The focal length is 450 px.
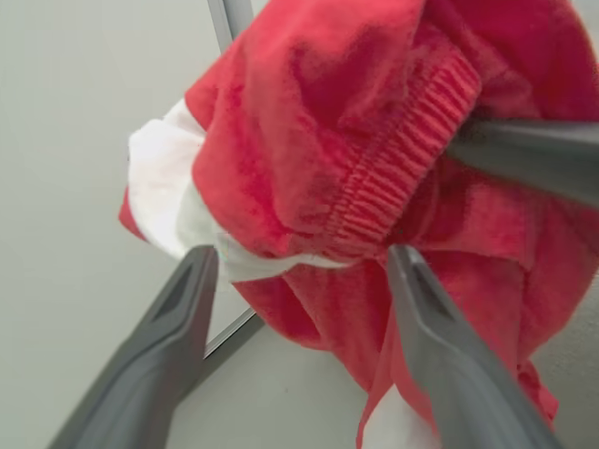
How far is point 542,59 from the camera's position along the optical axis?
0.117 meters

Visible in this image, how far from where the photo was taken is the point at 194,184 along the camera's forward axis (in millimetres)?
122

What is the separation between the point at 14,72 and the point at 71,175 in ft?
0.398

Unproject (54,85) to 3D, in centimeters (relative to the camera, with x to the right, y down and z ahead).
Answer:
(-26.5, -15.1, 48.3)

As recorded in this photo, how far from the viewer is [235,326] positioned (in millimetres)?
778

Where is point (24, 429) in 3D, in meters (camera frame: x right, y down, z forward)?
(-0.339, 0.253, 0.544)

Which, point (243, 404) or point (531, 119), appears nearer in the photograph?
point (531, 119)

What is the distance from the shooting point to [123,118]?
1.797ft

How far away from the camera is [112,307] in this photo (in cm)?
59.6

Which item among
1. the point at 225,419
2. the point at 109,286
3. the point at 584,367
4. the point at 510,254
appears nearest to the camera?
the point at 510,254

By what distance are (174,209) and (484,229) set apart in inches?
3.71

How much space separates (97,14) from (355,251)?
0.512 metres

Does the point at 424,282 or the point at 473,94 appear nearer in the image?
the point at 424,282

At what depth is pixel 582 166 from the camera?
4.39 inches

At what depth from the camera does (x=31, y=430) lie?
21.69 inches

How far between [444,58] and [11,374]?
1.945 feet

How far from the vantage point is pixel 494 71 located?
11.9cm

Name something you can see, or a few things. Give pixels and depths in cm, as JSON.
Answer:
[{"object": "ribbed red cuff", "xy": [397, 159], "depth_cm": 10.8}]
